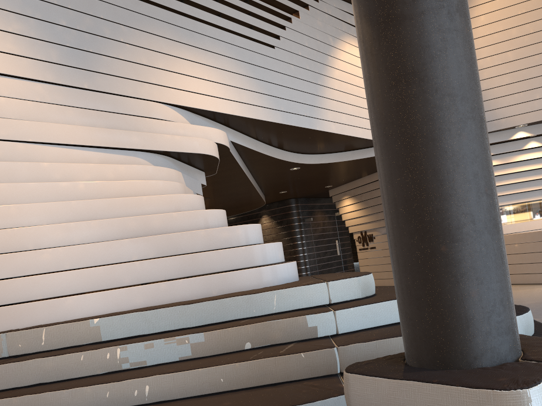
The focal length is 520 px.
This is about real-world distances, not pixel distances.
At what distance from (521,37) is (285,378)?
26.3 ft

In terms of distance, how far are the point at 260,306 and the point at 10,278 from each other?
1.95m

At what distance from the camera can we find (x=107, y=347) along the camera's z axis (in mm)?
3225

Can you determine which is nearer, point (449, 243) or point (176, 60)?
point (449, 243)

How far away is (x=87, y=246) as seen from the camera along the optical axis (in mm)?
3790

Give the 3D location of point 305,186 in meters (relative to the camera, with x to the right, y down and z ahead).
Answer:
(0.84, -0.40, 12.57)

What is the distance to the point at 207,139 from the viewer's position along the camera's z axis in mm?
5889

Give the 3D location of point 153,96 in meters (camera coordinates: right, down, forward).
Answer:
(-1.19, -1.08, 5.38)

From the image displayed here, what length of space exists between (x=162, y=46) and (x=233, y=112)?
1.12 metres

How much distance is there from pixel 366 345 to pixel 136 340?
148 cm

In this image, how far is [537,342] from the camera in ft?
5.70

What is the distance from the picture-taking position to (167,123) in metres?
5.46

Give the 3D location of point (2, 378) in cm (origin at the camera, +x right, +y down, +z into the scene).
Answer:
(-168, 109, 316)

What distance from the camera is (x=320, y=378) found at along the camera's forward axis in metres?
3.02

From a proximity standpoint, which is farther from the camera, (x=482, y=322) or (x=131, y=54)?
(x=131, y=54)

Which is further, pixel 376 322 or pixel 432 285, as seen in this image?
pixel 376 322

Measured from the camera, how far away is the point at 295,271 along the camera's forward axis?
4.25m

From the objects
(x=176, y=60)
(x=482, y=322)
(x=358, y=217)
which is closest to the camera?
(x=482, y=322)

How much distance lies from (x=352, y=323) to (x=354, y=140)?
5.91m

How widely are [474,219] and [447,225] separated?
0.09 metres

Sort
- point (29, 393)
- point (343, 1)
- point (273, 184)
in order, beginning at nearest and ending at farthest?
point (29, 393)
point (343, 1)
point (273, 184)

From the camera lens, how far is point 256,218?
15.6 meters

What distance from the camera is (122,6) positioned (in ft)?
17.4
